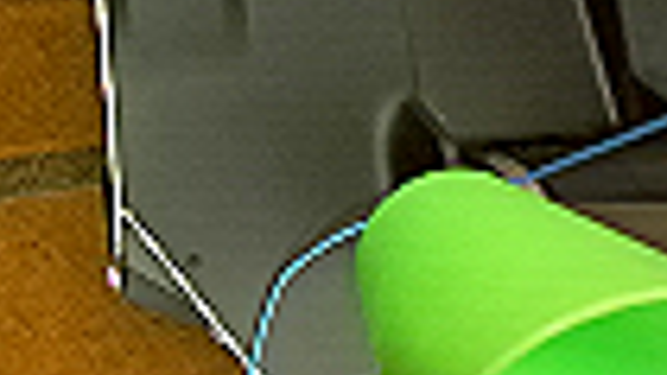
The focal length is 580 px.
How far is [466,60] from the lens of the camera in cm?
47.9

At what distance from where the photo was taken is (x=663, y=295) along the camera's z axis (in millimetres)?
102

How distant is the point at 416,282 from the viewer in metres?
0.143

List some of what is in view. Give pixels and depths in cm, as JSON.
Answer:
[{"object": "bright green bowl", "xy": [549, 314], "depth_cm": 10.5}]

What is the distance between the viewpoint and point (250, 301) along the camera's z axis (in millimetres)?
393

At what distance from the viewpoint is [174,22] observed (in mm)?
402

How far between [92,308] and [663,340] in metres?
0.648

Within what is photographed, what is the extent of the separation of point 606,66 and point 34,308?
2.121 feet

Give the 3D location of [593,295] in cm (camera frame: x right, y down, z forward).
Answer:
(4.5, 1.9, 10.5)

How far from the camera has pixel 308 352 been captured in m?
0.396

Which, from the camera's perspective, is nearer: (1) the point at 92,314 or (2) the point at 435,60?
(2) the point at 435,60

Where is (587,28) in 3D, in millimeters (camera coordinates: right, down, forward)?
(220, -139, 516)

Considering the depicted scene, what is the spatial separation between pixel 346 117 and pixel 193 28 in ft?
0.421

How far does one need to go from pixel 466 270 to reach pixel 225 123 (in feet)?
0.975

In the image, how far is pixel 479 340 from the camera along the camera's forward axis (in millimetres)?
110

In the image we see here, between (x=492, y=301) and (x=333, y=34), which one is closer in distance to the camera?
(x=492, y=301)

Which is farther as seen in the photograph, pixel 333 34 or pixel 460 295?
pixel 333 34

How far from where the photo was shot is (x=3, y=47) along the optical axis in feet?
2.056
